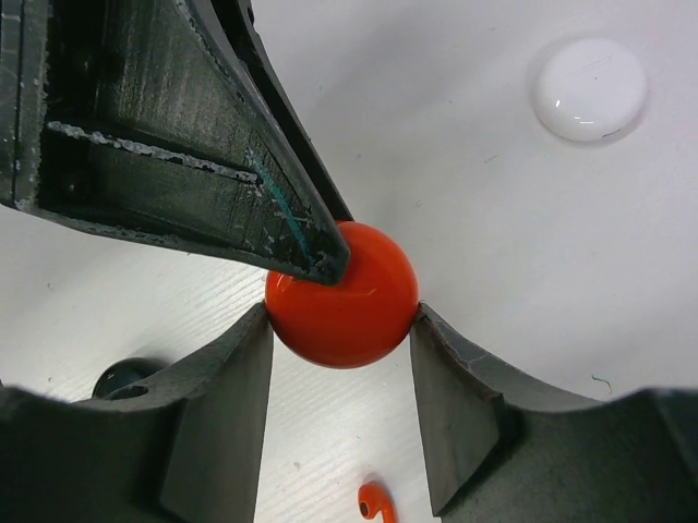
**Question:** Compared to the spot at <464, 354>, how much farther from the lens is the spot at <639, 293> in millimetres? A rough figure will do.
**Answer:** 106 mm.

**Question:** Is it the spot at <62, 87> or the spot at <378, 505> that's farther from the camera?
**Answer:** My answer is the spot at <378, 505>.

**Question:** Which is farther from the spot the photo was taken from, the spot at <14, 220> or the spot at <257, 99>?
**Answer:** The more distant is the spot at <14, 220>.

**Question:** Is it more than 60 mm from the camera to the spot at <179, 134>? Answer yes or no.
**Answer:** Yes.

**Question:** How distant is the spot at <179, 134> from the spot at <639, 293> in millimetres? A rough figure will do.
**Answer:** 211 mm or so.

